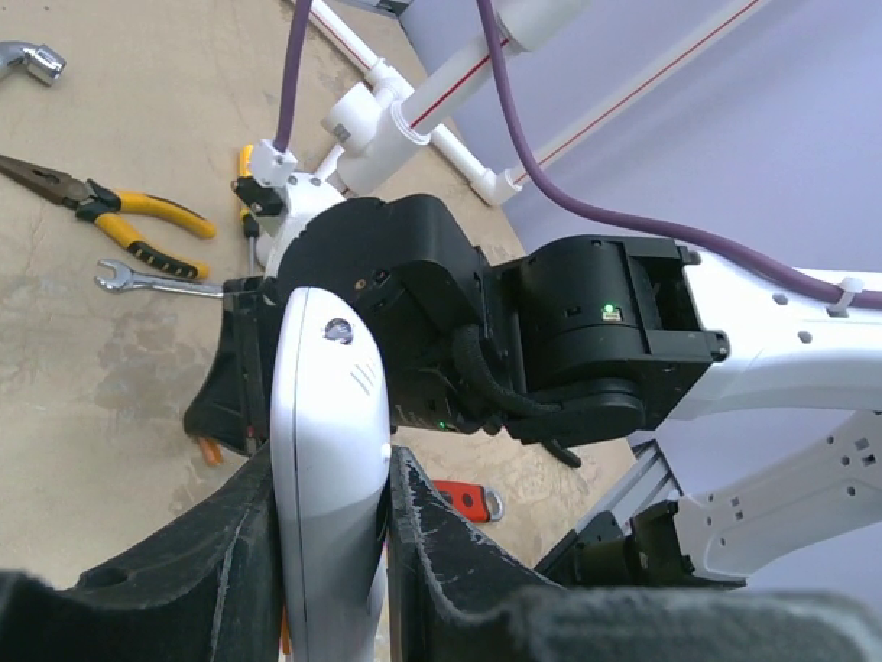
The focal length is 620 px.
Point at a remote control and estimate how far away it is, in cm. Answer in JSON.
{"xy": [330, 434], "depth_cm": 9.8}
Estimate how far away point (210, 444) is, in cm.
41.3
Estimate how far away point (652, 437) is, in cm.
85.0
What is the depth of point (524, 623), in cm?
3.6
